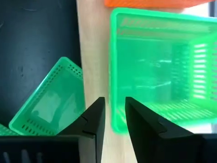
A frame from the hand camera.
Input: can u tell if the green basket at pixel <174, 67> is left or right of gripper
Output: Right
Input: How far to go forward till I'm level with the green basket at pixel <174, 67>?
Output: Approx. 13.4 centimeters
